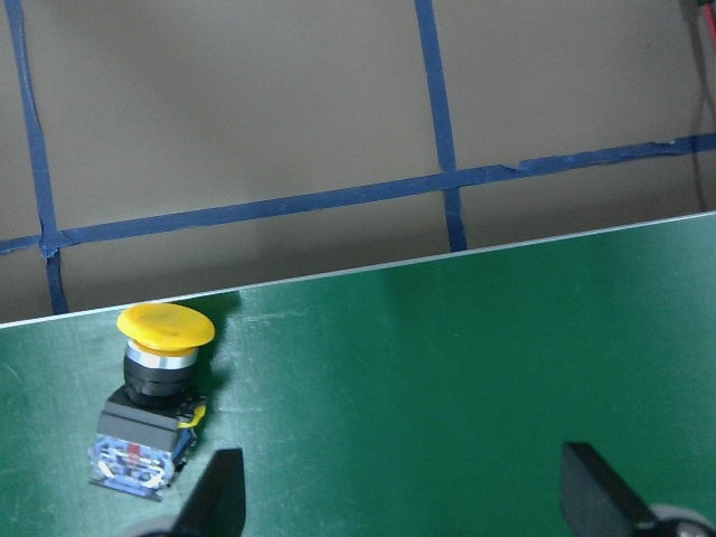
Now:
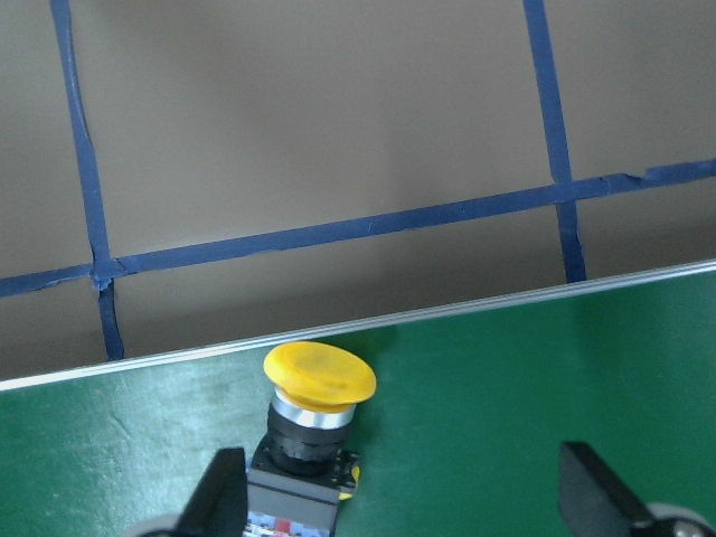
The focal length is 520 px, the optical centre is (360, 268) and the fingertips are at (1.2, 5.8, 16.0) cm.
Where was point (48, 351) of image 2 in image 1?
[2, 311]
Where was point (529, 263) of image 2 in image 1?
[419, 241]
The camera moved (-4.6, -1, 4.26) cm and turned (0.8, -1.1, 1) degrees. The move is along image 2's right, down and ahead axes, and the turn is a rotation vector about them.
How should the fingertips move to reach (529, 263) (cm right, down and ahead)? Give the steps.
In image 1: (419, 241)
Lens distortion: small
Corrected for the turn = (419, 241) rotated by (-0.8, 1.1, -1) degrees = (429, 247)
Disparity in x = 429 − 529 = -100 px
Pixels from centre = 429 − 360 = 69 px
Depth = (focal length × move right − pixels from centre × move ahead) ÷ disparity = (520 × (-4.6) − 69 × 4.26) ÷ (-100) = (-2392 − 293.94) ÷ (-100) = -2685.94 ÷ (-100) = 26.9 cm
Right of the camera = (x − centre x) × depth ÷ focal length = (529 − 360) × 26.9 ÷ 520 = 8.7 cm
Down from the camera = (y − centre y) × depth ÷ focal length = (263 − 268) × 26.9 ÷ 520 = -0.3 cm
From the fingertips = (right, down, depth) − fingertips = (8.7, -0.3, 26.9) − (1.2, 5.8, 16.0) = (7.5, -6.1, 10.9) cm
Would the fingertips close on that exact spot? no
